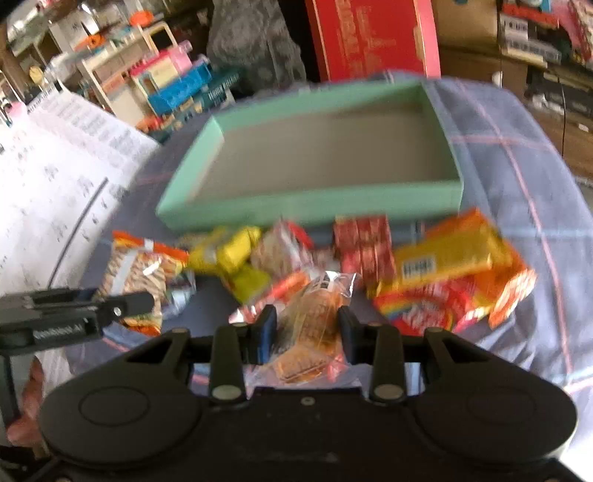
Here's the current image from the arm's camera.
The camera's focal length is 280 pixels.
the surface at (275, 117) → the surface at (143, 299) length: 38.4 centimeters
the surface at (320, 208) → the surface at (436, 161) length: 17.3 centimeters
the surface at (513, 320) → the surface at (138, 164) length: 84.4 centimeters
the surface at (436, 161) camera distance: 31.9 centimeters
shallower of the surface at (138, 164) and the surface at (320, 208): The surface at (320, 208)
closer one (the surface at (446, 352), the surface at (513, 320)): The surface at (446, 352)
